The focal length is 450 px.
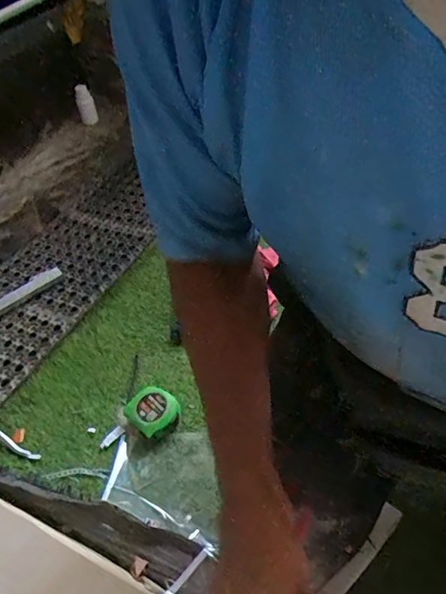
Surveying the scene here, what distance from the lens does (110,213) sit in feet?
4.121

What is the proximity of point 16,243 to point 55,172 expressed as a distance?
0.316 meters

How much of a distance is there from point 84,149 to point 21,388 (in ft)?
2.923

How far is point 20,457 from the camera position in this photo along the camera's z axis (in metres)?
0.740

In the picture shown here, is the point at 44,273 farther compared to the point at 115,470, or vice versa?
the point at 44,273

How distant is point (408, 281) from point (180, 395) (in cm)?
57.8

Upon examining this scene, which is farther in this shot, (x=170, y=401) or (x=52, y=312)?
(x=52, y=312)

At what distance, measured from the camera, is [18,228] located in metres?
1.190

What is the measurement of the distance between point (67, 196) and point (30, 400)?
701mm

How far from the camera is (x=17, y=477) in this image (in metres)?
0.667

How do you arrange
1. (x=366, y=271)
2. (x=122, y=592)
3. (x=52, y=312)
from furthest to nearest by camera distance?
(x=52, y=312) → (x=122, y=592) → (x=366, y=271)

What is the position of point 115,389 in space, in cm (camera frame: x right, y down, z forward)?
(-19.6, 16.9, 81.7)

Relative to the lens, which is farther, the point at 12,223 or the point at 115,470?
the point at 12,223

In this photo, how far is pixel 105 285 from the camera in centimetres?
101.1

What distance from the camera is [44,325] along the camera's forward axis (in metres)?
0.948

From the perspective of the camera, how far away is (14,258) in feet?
3.757

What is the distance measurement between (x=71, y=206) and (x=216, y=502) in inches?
37.66

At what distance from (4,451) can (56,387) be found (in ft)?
0.452

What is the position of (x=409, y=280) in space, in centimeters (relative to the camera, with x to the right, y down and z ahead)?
(11.2, -1.0, 27.0)

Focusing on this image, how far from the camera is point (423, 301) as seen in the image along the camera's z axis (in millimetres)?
278

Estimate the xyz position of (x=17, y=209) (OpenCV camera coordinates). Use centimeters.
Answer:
(-55.6, -23.7, 121.6)

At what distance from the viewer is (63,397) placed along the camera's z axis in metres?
0.812

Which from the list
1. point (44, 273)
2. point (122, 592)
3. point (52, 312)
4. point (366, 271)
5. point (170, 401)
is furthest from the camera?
point (44, 273)
